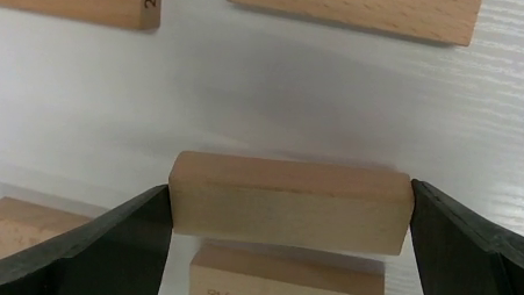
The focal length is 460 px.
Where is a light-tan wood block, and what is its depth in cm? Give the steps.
Location: (291, 199)
Edge pixels: (169, 194), (412, 213)
Apparent span = √((412 − 169)² + (213 − 194)²) = 244 px
Physical span ≈ 7.5 cm
Depth = focal length × physical span ÷ apparent span = 460 × 7.5 ÷ 244 = 14.1 cm
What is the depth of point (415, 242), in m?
0.141
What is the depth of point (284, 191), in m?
0.139
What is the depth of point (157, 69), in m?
0.168
